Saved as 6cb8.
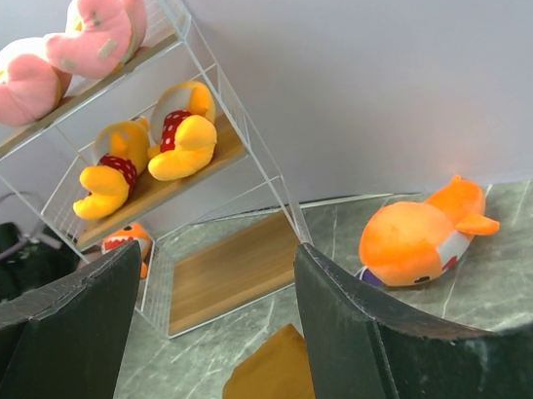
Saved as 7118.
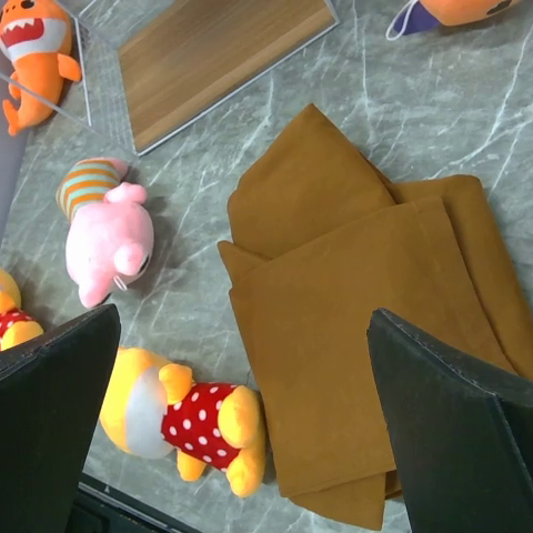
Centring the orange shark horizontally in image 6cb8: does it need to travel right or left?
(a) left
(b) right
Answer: (a) left
